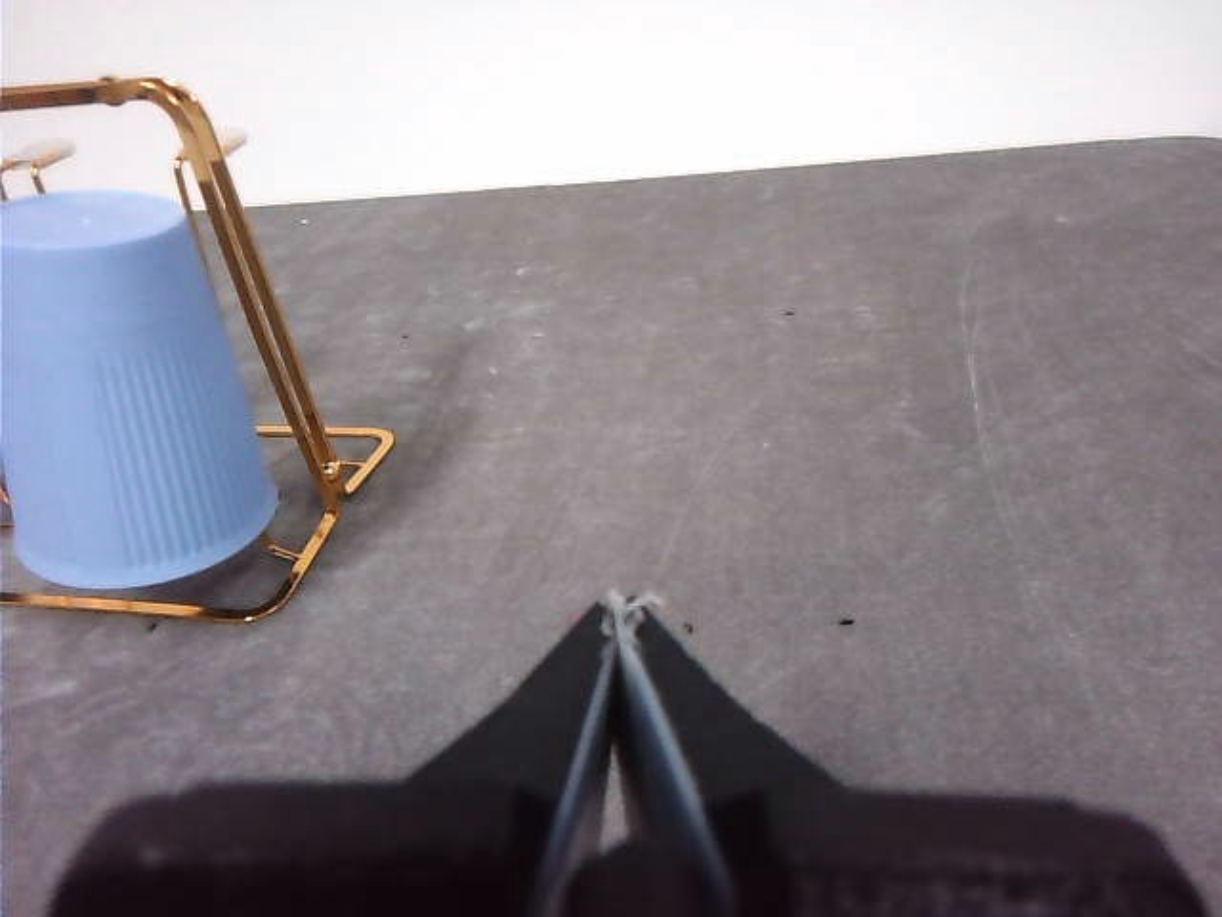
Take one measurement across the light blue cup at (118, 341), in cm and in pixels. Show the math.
Real span ≈ 12.1 cm
Opposite edges: (96, 192), (155, 581)
Span in pixels = √((155 - 96)² + (581 - 192)²) = 393 px
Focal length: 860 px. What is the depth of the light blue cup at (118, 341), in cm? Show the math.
Depth = focal length × real span / span in pixels = 860 × 12.1 / 393 = 26.5 cm
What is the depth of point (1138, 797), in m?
0.230
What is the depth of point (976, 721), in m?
0.254
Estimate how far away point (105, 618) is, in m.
0.323
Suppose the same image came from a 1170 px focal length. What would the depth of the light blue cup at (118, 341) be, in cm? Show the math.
Depth = focal length × real span / span in pixels = 1170 × 12.1 / 393 = 36.0 cm
